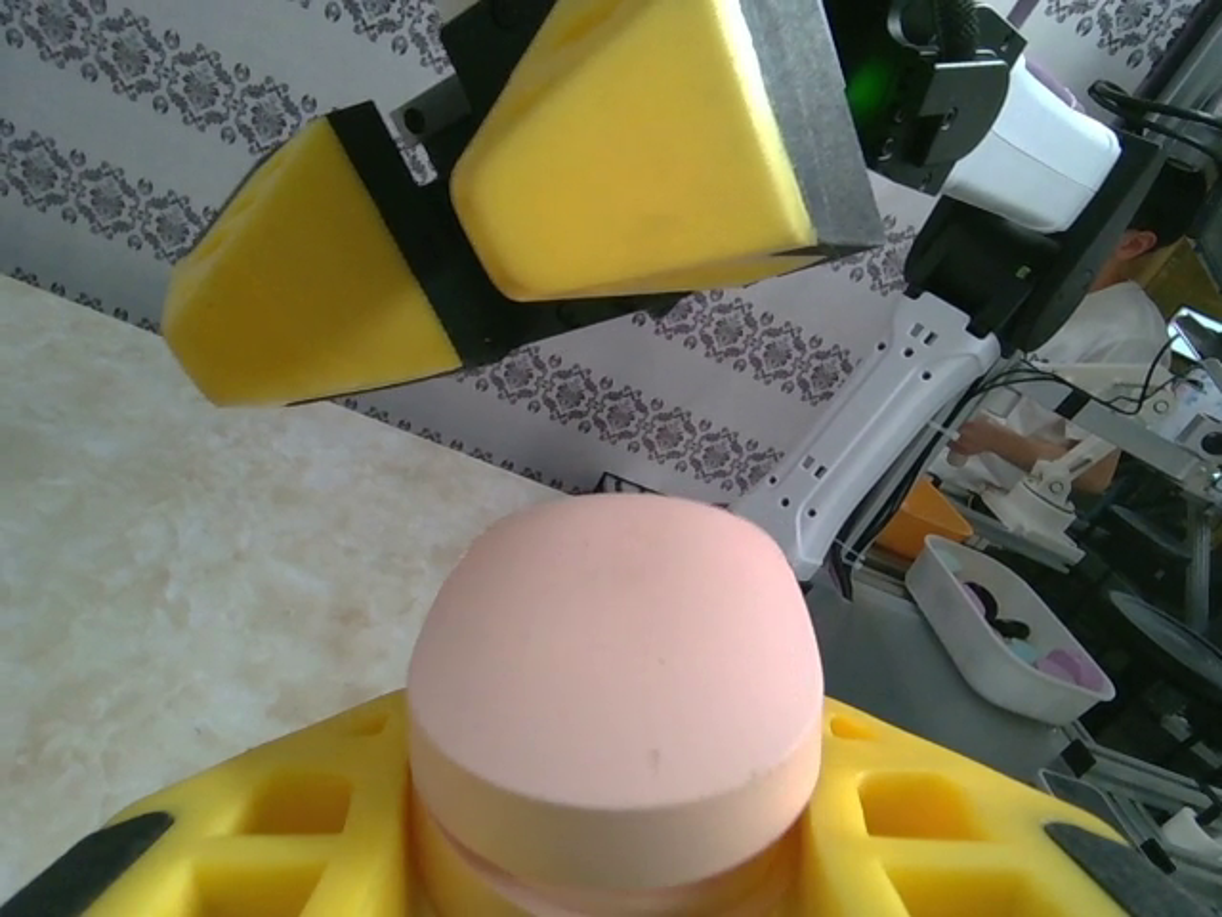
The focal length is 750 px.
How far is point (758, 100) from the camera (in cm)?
8.3
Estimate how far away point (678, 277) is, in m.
0.091
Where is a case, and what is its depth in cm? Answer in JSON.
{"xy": [611, 707], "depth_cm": 6.5}
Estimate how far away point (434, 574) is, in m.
0.575
